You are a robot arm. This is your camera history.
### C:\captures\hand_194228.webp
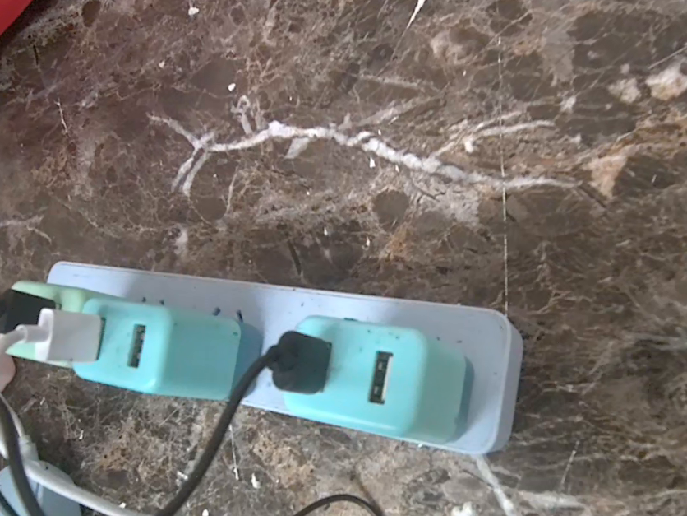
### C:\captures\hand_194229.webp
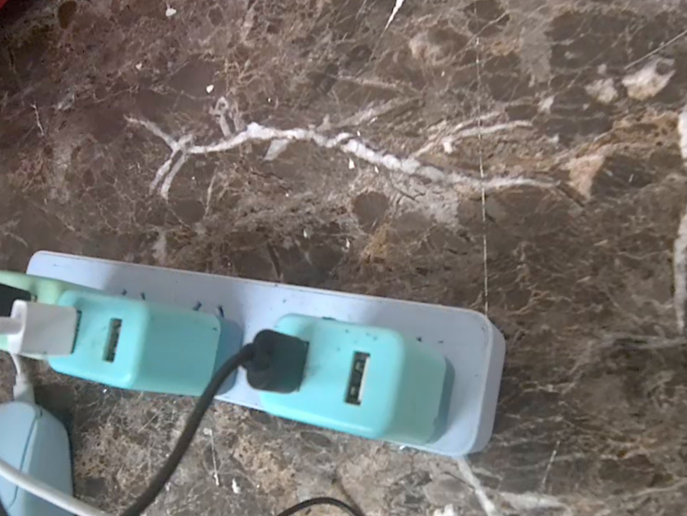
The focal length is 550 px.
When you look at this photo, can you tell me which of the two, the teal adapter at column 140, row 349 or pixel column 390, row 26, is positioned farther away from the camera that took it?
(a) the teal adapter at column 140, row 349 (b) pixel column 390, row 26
(b) pixel column 390, row 26
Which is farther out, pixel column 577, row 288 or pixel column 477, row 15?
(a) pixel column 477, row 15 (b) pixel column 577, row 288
(a) pixel column 477, row 15
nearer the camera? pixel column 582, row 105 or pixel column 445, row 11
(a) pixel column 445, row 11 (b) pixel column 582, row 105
(b) pixel column 582, row 105
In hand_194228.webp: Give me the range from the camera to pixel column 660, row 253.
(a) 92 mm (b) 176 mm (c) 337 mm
(b) 176 mm
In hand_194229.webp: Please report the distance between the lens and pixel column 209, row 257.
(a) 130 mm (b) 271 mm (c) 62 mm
(b) 271 mm
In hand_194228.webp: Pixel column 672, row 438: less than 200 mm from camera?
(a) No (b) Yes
(b) Yes
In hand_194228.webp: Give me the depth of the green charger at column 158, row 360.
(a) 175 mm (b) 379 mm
(a) 175 mm
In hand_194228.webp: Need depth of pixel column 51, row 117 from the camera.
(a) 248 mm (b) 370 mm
(b) 370 mm
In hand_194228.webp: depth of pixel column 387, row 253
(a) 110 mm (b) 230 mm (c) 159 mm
(b) 230 mm
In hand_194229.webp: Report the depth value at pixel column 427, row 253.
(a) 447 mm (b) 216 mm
(b) 216 mm
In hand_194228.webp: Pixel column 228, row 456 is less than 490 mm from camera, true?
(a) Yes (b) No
(a) Yes
